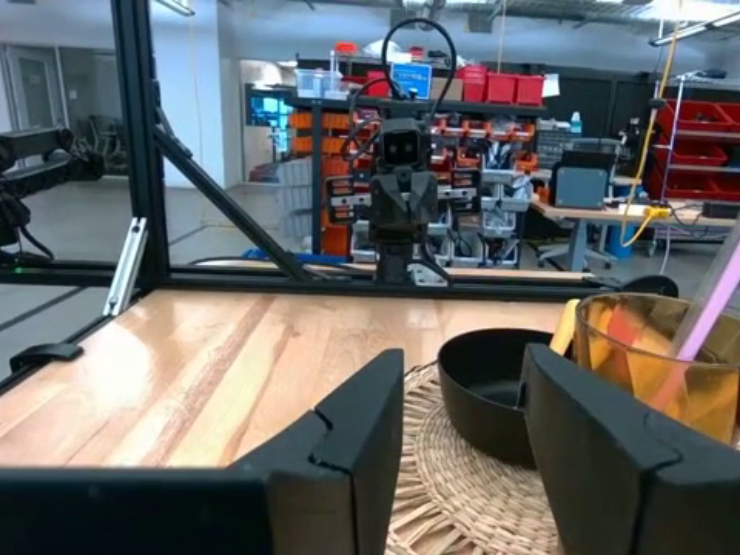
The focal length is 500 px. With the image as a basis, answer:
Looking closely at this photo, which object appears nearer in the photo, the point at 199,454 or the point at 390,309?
the point at 199,454

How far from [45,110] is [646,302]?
6336 millimetres

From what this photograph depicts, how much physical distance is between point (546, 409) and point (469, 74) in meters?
2.27

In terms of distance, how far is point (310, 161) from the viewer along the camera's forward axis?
289.0cm

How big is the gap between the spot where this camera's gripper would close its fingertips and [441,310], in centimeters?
61.3

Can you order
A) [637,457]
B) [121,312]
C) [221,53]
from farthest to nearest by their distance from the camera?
[221,53], [121,312], [637,457]

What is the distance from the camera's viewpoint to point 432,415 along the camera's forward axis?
44.0 centimetres

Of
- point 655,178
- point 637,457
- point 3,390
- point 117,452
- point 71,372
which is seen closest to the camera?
point 637,457

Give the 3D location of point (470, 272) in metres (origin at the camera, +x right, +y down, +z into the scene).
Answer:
(0.177, -0.009, 0.858)

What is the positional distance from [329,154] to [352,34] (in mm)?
2951

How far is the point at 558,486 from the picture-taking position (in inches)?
3.25

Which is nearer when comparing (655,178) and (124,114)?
(124,114)

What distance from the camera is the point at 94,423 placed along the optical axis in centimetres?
43.4

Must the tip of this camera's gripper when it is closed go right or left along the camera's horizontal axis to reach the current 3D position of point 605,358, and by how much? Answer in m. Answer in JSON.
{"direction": "right", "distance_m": 0.093}

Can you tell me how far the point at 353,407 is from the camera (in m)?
0.07

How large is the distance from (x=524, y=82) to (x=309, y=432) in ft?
7.65

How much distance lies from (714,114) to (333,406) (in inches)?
184.13

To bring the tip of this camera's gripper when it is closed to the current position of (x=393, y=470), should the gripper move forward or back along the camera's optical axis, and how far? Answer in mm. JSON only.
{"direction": "back", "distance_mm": 20}

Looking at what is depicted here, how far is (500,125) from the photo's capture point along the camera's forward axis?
7.138 ft

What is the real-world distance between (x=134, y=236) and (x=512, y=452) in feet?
1.96

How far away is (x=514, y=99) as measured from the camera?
214.0cm

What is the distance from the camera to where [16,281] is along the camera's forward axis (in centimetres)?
77.8

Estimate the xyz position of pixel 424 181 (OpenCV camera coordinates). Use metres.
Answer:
(0.067, -0.116, 0.598)

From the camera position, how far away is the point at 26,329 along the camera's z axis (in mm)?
2485

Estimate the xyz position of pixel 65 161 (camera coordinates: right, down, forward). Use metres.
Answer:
(-0.460, -0.177, 0.791)

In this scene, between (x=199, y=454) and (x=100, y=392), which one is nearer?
(x=199, y=454)

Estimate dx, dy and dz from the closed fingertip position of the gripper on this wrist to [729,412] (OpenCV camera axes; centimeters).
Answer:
(14.1, 4.1, 9.9)
